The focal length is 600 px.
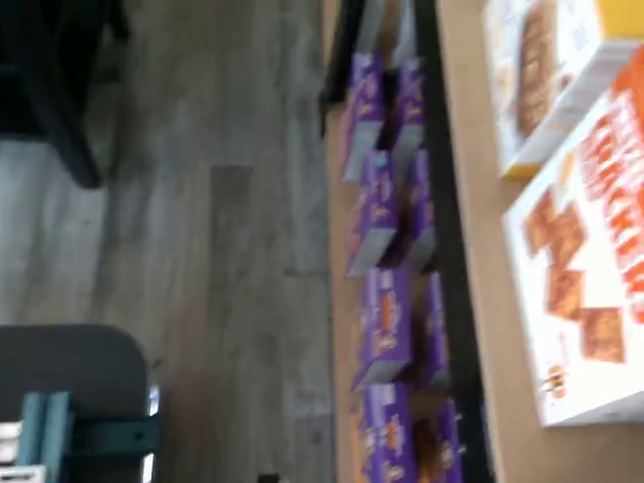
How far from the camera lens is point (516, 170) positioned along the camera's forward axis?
1.385 feet

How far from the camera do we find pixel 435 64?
0.51 metres

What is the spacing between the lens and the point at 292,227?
48.06 inches

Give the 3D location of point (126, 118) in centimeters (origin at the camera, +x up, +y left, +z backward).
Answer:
(28.2, 43.0, -128.5)

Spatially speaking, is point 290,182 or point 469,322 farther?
point 290,182

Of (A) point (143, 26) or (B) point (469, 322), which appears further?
(A) point (143, 26)

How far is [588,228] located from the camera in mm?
310

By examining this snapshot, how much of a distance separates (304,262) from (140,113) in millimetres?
484

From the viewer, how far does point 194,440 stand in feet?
3.36

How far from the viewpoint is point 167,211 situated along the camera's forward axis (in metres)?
1.20

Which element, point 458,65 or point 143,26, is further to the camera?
point 143,26

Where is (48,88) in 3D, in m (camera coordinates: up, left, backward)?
(0.247, 0.424, -0.919)

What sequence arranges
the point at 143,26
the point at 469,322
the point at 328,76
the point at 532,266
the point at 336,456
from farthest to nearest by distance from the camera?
the point at 143,26 > the point at 328,76 > the point at 336,456 > the point at 469,322 > the point at 532,266

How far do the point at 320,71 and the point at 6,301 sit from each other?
80.8 centimetres

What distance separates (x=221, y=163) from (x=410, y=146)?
1.350 feet

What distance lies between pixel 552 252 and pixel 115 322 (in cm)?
91.5

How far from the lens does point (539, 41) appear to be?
38.1 cm

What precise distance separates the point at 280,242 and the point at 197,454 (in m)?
0.42

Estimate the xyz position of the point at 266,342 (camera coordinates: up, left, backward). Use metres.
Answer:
(-0.165, 0.118, -1.111)

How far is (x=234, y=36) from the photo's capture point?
55.63 inches

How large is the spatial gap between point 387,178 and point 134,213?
1.729 feet

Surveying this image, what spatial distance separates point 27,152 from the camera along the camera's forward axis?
4.017 feet

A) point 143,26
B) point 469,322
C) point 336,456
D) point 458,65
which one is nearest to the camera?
point 469,322
